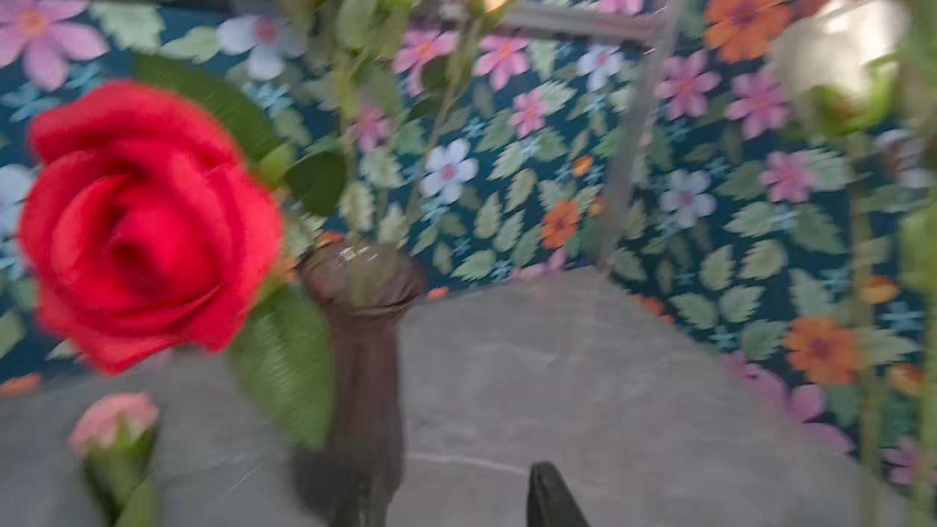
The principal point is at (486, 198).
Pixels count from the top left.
<question>What would the camera-frame (x right, y up, z backward) coordinates of the dark ribbed vase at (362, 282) be, in cm, if you shifted the origin to the gripper's fingertips?</question>
<answer>(-8.2, -0.6, -30.2)</answer>
<question>what's the x/y/z offset of the red rose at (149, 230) from the fingertips in cm? camera axes: x right, y up, z backward</question>
<answer>(-7.3, 4.5, -2.1)</answer>
